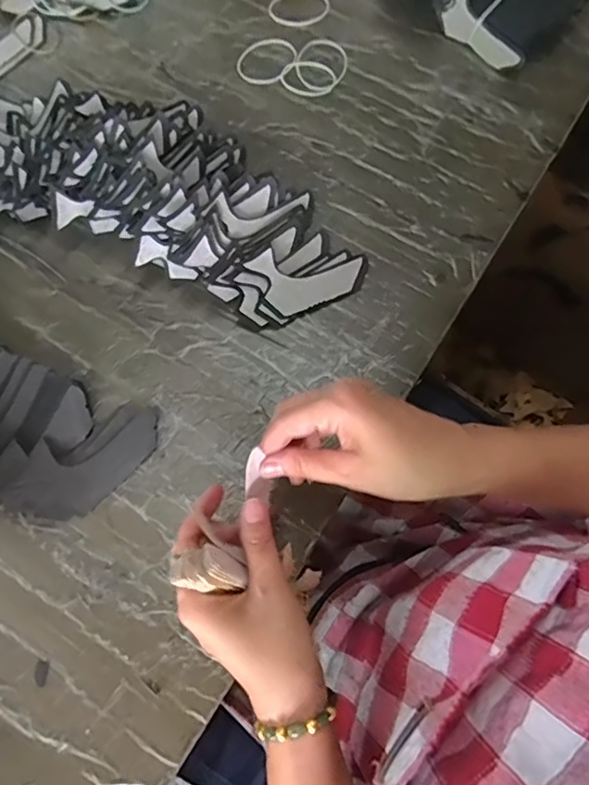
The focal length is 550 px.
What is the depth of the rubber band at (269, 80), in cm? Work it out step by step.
Opposite edges: (237, 59), (295, 59)
Physical size ≈ 5.9 cm
Apparent size = 295 - 237 = 58 px
Distance = focal length * physical size / apparent size = 550 * 5.9 / 58 = 55.9 cm
